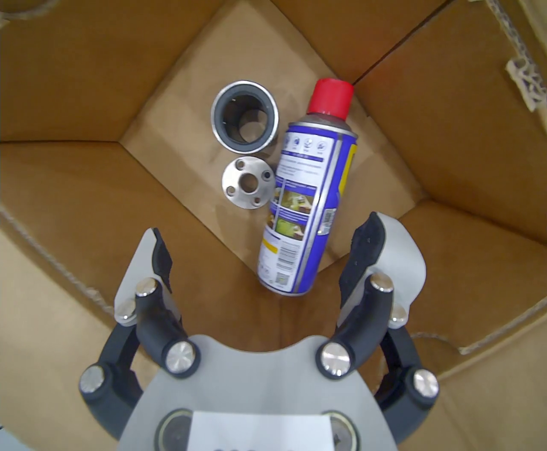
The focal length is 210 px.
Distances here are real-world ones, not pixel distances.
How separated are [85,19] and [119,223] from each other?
0.138 metres

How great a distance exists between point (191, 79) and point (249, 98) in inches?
3.63

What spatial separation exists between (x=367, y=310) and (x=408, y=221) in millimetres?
194

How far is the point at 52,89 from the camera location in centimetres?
12.9

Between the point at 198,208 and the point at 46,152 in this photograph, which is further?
the point at 198,208

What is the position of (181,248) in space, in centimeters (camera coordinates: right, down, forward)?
(-8.2, 2.9, 20.1)

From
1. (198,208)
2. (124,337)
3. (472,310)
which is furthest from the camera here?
(198,208)

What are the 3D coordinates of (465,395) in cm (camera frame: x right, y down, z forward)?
(10.7, 9.4, 9.3)

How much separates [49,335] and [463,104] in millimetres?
269

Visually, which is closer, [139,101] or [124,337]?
[124,337]

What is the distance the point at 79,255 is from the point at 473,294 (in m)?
0.254

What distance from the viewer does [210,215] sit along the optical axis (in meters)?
0.255

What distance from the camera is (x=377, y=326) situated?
0.064m

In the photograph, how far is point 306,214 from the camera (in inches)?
6.83

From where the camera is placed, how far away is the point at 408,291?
0.250 feet

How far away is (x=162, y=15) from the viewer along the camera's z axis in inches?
5.79

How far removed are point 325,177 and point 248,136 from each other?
0.105 meters

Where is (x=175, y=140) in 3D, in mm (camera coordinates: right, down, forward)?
(-102, -89, 229)

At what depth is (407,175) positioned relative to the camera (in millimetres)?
215

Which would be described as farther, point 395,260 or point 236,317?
point 236,317

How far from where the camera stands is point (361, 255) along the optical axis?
9.1cm

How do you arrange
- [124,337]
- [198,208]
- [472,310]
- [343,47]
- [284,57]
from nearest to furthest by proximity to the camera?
[124,337] < [472,310] < [343,47] < [284,57] < [198,208]

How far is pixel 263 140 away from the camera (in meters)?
0.157
